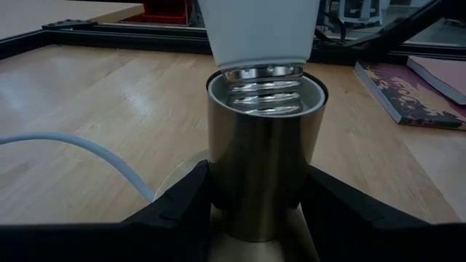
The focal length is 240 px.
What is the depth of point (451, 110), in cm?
21.2
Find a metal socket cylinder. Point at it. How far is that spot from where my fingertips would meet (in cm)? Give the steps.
Where the fingertips would meet: at (256, 174), depth ≈ 11.0 cm
Metal socket cylinder: at (261, 145), depth ≈ 7.0 cm
Forward = object depth - fingertip depth = 7.0 - 11.0 = -4.0 cm
Right of the fingertips ≈ -0.2 cm
Down from the fingertips ≈ -1.5 cm
Total distance = sqrt(forward^2 + right^2 + down^2) = sqrt((-4.0)^2 + (-0.2)^2 + (-1.5)^2) = 4.3 cm
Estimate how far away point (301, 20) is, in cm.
6.2
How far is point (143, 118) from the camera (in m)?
0.203
